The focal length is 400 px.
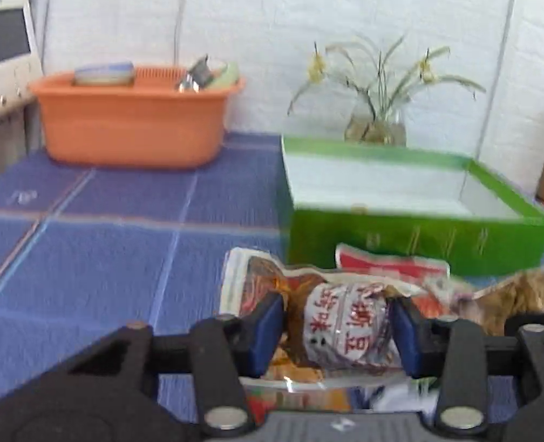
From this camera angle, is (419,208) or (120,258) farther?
(419,208)

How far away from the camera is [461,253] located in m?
0.352

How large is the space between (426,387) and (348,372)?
12.2 centimetres

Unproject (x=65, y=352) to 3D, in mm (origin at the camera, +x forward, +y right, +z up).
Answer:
(246, -149, -92)

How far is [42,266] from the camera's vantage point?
12.93 inches

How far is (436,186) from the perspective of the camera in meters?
0.542

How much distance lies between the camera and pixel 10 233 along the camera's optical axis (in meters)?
0.364

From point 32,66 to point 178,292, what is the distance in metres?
0.607

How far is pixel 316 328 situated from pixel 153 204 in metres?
0.366

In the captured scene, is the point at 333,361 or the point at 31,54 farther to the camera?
the point at 31,54

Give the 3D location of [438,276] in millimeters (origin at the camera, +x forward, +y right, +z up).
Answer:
(307, 135, -46)

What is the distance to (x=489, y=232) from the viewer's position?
34.1cm

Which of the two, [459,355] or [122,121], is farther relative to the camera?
[122,121]

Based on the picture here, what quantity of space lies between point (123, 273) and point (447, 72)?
2.355 feet

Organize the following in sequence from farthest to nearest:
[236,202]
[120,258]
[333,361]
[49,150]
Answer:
[49,150], [236,202], [120,258], [333,361]

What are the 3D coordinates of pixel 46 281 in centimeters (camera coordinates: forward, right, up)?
(31.0, -20.0, -5.3)

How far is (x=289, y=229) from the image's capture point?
340mm

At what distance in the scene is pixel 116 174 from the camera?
20.90 inches

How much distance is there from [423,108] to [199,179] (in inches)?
19.74

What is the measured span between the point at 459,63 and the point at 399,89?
20.9 centimetres

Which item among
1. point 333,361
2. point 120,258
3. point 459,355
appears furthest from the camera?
point 120,258

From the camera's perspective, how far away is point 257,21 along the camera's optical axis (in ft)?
2.236

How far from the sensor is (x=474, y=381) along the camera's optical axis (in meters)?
0.067
